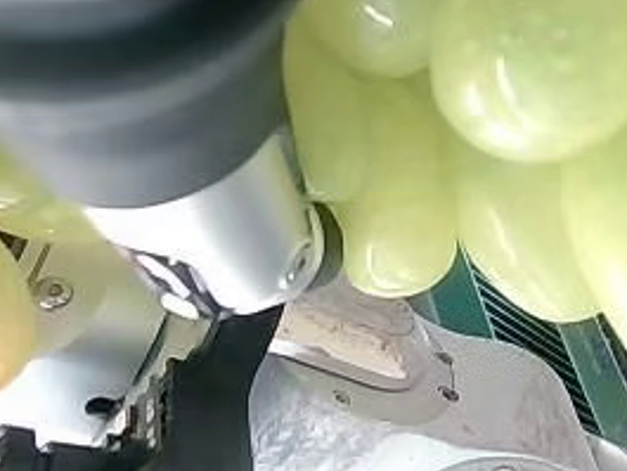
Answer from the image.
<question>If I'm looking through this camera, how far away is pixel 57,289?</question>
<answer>~6.8 inches.</answer>
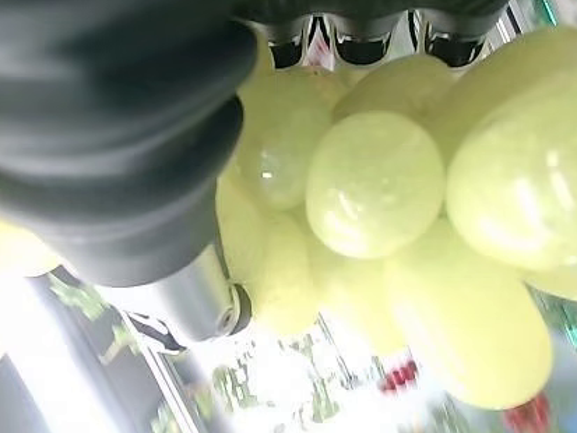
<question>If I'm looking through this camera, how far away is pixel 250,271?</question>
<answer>~4.4 inches.</answer>
